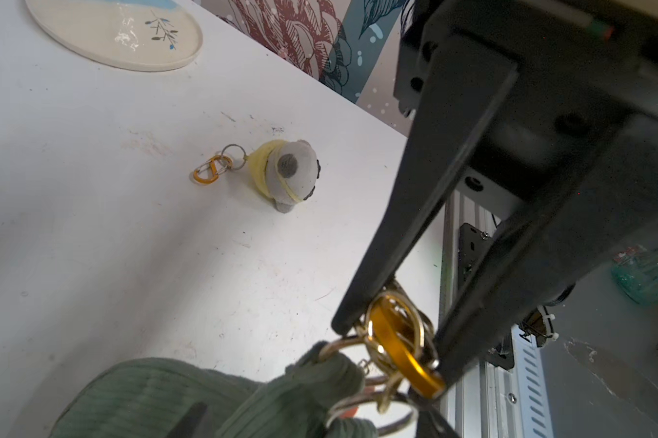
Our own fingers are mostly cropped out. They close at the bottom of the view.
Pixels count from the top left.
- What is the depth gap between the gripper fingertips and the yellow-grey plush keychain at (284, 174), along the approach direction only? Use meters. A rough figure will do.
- 0.26 m.
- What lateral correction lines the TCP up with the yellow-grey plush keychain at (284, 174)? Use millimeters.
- 33 mm left.
